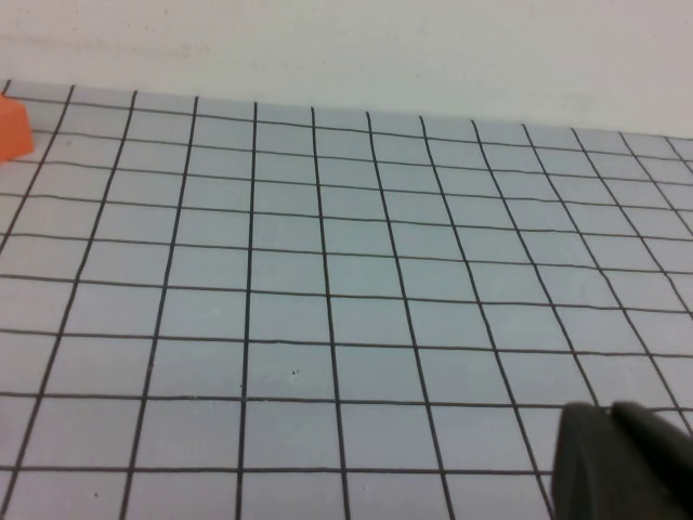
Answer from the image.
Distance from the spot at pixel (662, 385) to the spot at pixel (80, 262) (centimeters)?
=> 35.8 cm.
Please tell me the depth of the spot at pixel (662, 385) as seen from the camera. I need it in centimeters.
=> 40.4 cm.
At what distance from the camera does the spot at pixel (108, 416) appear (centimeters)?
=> 32.0 cm.
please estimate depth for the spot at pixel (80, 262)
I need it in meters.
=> 0.392 m.
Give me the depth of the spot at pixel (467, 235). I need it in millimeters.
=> 481 mm.
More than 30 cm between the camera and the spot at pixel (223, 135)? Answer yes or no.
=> Yes.
